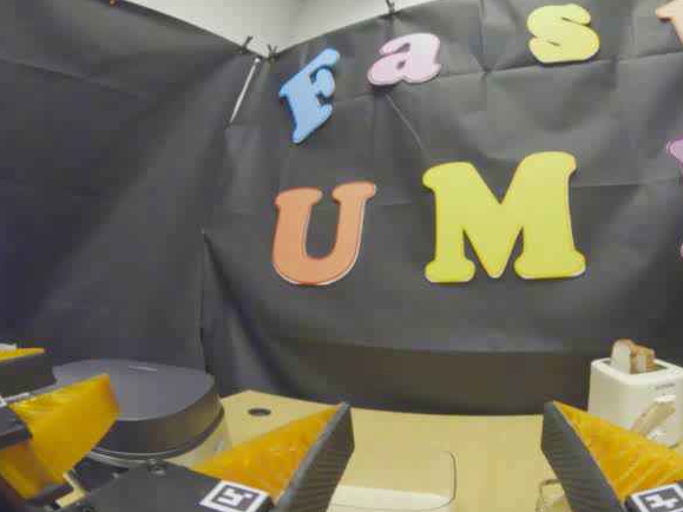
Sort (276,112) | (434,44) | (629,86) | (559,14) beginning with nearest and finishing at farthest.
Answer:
1. (629,86)
2. (559,14)
3. (434,44)
4. (276,112)

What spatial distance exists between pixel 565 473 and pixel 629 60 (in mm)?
1041

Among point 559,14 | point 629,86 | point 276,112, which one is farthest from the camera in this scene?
point 276,112

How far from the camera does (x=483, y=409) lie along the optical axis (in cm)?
74.6

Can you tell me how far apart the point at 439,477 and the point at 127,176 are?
4.009 feet

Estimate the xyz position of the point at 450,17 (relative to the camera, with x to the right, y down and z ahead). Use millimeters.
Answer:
(287, -886, 1009)

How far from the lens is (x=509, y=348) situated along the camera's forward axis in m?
0.725

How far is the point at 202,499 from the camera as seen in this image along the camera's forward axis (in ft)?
0.237

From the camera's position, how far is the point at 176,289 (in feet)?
3.881

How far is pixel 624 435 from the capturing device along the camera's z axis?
0.089 meters

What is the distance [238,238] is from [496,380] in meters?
0.886

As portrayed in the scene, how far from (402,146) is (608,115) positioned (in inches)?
20.68

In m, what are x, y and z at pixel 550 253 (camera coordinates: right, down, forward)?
(0.420, -0.011, 0.707)

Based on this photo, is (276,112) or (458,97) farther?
(276,112)

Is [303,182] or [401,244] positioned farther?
[303,182]

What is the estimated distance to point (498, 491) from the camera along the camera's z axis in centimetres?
41.4

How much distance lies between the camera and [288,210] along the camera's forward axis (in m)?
1.152

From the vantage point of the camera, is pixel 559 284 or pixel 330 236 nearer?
pixel 559 284

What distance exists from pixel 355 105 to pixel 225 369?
101.4cm

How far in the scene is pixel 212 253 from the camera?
126.9cm

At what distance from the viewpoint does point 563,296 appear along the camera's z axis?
0.679 m

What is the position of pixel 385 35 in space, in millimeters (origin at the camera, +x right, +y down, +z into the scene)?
(96, -858, 1143)

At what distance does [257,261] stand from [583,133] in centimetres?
96.1
